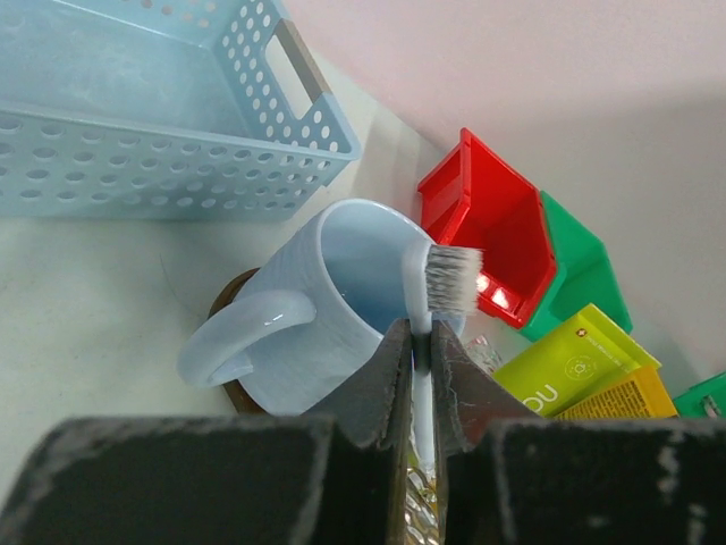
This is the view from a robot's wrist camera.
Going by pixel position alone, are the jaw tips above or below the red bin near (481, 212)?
below
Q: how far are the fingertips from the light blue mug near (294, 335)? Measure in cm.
8.8 cm
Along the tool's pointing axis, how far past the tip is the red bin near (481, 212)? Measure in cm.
34.5 cm
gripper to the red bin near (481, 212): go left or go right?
right
